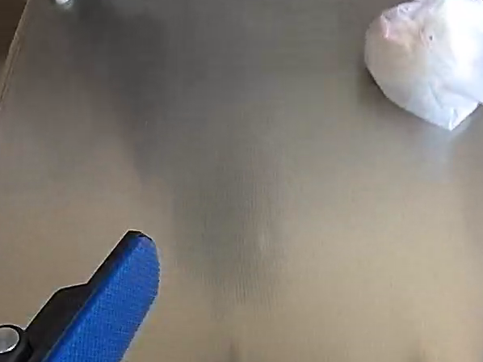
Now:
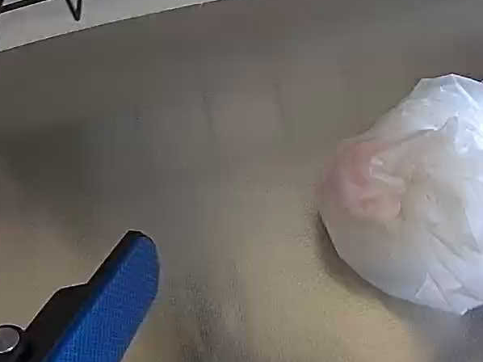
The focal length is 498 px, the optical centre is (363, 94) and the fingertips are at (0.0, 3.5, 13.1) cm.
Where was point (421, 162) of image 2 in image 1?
[429, 13]
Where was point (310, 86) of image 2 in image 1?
out of view
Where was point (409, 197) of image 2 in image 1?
[420, 34]
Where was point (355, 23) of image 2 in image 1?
out of view
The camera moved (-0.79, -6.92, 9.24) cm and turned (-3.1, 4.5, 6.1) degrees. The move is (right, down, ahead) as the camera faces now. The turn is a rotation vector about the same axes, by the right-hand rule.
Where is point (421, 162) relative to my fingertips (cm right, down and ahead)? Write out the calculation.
Match in image 1: (429, 13)
Lens distortion: small
Without the rotation = (429, 13) rotated by (3.1, -4.5, -6.1) degrees = (380, -19)
Disparity in y = -19 - 162 = -181 px
Pixels from centre = -19 - 94 = -113 px
Depth = (focal length · move down - pixels from centre · move ahead) / disparity = (498 · (-6.92) - (-113) · 9.24) / (-181) = (-3446.16 - (-1044.12)) / (-181) = -2402.04 / (-181) = 13.3 cm
Right of the camera = (x - centre x) · depth / focal length = (421 - 363) · 13.3 / 498 = 1.5 cm
Down from the camera = (y - centre y) · depth / focal length = (162 - 94) · 13.3 / 498 = 1.8 cm
Offset = (right, down, depth) - fingertips = (1.5, 1.8, 13.3) - (0.0, 3.5, 13.1) = (1.5, -1.7, 0.2) cm
Between the fingers? maybe
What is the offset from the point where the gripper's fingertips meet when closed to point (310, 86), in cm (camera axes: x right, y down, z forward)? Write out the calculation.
Match in image 1: out of view, so can't triangulate
Depth by eye ≈ 19.3 cm
Right of the camera = (x - centre x) · depth / focal length = (310 - 363) · 19.3 / 498 = -2.1 cm
Down from the camera = (y - centre y) · depth / focal length = (86 - 94) · 19.3 / 498 = -0.3 cm
Offset = (right, down, depth) - fingertips = (-2.1, -0.3, 19.3) - (0.0, 3.5, 13.1) = (-2.1, -3.8, 6.2) cm
Between the fingers? no
